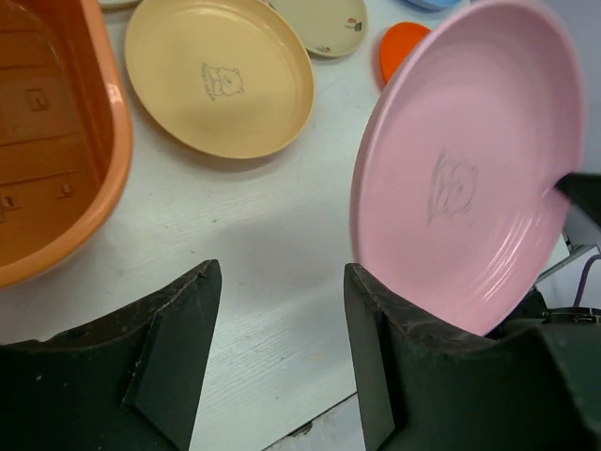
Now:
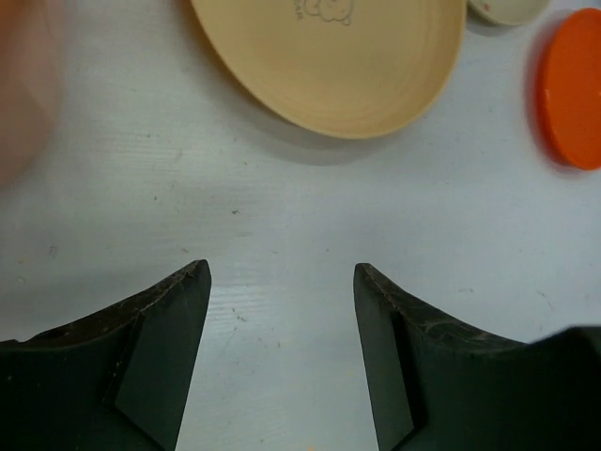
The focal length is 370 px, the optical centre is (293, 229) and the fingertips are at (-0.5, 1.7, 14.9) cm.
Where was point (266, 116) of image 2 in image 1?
[214, 160]
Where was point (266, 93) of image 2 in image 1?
[210, 148]
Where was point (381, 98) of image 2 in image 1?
[279, 125]
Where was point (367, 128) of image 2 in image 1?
[277, 144]
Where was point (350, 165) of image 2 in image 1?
[276, 171]
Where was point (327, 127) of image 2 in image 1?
[253, 153]
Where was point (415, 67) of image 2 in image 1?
[293, 101]
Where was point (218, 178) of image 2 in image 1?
[198, 205]
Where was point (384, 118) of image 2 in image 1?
[284, 136]
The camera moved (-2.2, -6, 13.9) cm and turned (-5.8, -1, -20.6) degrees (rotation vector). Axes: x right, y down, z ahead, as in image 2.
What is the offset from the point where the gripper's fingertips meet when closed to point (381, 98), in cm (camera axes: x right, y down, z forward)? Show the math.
In image 1: (279, 125)
Lens distortion: small
Corrected for the turn = (279, 125) rotated by (5.8, 1, 20.6) degrees = (331, 87)
Parallax in x = 331 - 381 = -50 px
Pixels from centre = 331 - 293 = 38 px
Depth = (focal length * move right - pixels from centre * move ahead) / parallax = (370 * (-2.2) - 38 * 13.9) / (-50) = (-814 - 528.2) / (-50) = -1342.2 / (-50) = 26.8 cm
Right of the camera = (x - centre x) * depth / focal length = (381 - 293) * 26.8 / 370 = 6.4 cm
Down from the camera = (y - centre y) * depth / focal length = (98 - 229) * 26.8 / 370 = -9.5 cm
From the fingertips = (right, down, depth) - fingertips = (6.4, -9.5, 26.8) - (-0.5, 1.7, 14.9) = (6.9, -11.2, 11.9) cm
Between the fingers? no
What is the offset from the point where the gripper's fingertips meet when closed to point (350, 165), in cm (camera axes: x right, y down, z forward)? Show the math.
In image 1: (276, 171)
Lens distortion: small
Corrected for the turn = (276, 171) rotated by (5.8, 1, 20.6) degrees = (311, 132)
Parallax in x = 311 - 350 = -39 px
Pixels from centre = 311 - 293 = 18 px
Depth = (focal length * move right - pixels from centre * move ahead) / parallax = (370 * (-2.2) - 18 * 13.9) / (-39) = (-814 - 250.2) / (-39) = -1064.2 / (-39) = 27.3 cm
Right of the camera = (x - centre x) * depth / focal length = (350 - 293) * 27.3 / 370 = 4.2 cm
Down from the camera = (y - centre y) * depth / focal length = (165 - 229) * 27.3 / 370 = -4.7 cm
From the fingertips = (right, down, depth) - fingertips = (4.2, -4.7, 27.3) - (-0.5, 1.7, 14.9) = (4.7, -6.4, 12.4) cm
Between the fingers? no
